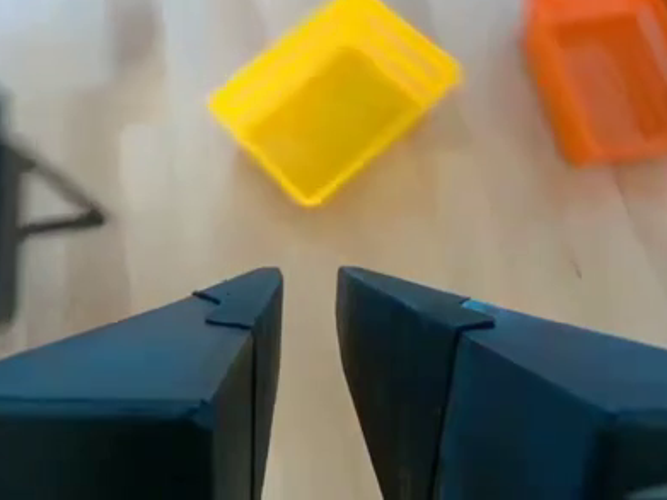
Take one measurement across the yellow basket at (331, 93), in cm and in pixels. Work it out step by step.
Physical size ≈ 12.1 cm
Opposite edges: (287, 35), (386, 146)
Apparent size = √((386 - 287)² + (146 - 35)²) = 149 px
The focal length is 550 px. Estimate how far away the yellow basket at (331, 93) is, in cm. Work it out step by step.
Depth = focal length · physical size / apparent size = 550 · 12.1 / 149 = 44.7 cm
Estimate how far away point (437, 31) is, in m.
0.49
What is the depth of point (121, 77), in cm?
51.3
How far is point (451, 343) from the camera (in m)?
0.06
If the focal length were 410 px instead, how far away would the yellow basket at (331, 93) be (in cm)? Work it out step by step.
Depth = focal length · physical size / apparent size = 410 · 12.1 / 149 = 33.3 cm
